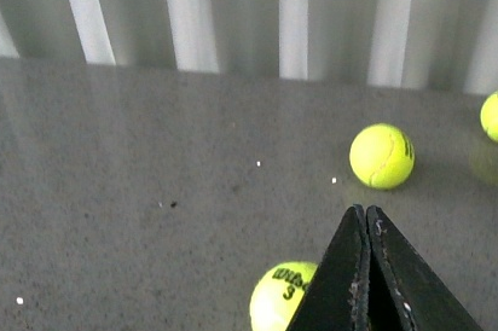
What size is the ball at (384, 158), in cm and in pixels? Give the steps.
Physical size ~ 6.7 cm
Edge pixels: (359, 133), (405, 179)
Size in the image = sqrt((405 - 359)**2 + (179 - 133)**2) = 65 px
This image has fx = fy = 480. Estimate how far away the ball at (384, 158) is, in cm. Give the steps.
Distance from the camera = focal length * physical size / size in the image = 480 * 6.7 / 65 = 49.5 cm
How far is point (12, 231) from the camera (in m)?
0.441
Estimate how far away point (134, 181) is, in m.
0.505
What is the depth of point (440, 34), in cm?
66.2
